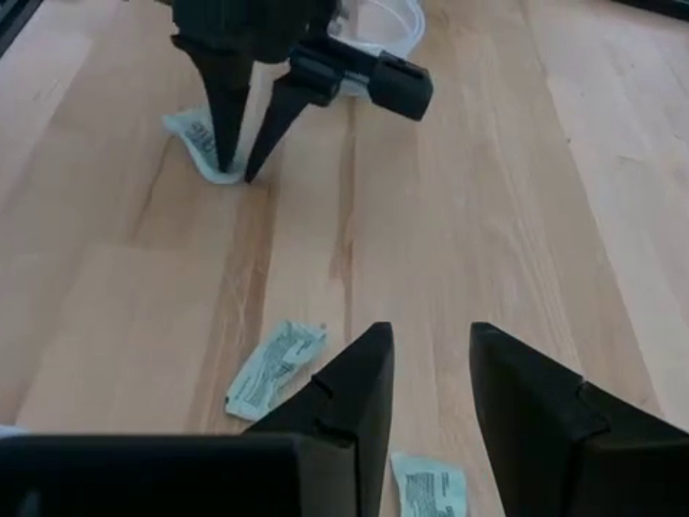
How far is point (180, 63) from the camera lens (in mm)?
346

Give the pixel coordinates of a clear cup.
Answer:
(379,22)

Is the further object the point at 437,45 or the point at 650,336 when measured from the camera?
the point at 437,45

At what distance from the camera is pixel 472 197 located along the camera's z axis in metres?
0.326

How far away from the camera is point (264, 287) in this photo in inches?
10.09

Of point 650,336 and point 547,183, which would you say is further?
point 547,183

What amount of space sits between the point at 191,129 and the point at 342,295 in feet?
0.490

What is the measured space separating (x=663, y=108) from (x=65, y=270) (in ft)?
1.762

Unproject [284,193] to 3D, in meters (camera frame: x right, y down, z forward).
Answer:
(-0.037, -0.041, 0.296)

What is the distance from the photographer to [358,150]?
0.330 m

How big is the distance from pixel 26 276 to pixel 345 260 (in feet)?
0.522

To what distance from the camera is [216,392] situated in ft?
0.726

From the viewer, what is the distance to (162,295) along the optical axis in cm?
24.4

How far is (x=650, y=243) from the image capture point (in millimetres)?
334

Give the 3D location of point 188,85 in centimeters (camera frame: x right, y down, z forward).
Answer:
(-10.8, -12.1, 33.5)

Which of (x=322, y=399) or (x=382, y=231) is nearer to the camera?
(x=322, y=399)

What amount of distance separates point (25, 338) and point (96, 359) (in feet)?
0.108

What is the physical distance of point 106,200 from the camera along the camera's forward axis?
27.0 centimetres
